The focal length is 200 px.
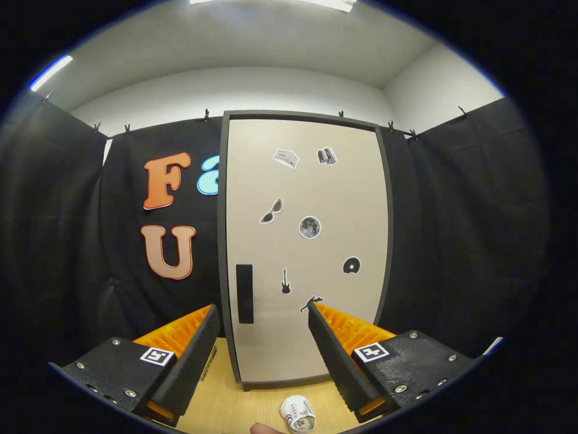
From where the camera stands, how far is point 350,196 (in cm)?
39.1

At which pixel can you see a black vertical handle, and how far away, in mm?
(245, 294), 316 mm

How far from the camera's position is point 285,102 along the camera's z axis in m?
1.038

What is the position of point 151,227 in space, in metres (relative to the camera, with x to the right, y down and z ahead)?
(-0.640, 0.051, 0.760)

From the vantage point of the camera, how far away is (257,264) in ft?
1.144

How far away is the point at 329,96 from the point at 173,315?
5.892 feet

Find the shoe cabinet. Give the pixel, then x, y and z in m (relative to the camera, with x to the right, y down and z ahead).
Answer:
[303,248], at (0.027, 0.066, 0.366)

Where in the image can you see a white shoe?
(297,415)

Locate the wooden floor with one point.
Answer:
(234,404)

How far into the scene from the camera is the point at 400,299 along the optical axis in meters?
0.970

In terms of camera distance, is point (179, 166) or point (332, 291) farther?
point (179, 166)

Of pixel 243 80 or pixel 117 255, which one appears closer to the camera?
pixel 117 255

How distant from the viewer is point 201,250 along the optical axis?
0.792 m

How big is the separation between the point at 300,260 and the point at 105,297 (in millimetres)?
1017

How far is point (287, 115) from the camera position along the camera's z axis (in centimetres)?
38.5

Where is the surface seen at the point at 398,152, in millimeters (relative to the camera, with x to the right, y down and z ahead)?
(721, -478, 1068)

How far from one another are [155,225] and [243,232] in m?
0.684

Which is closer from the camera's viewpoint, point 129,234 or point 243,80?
point 129,234

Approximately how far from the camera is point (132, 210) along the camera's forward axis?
0.750 metres

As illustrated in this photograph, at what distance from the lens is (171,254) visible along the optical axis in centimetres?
76.7

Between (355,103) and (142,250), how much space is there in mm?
1679
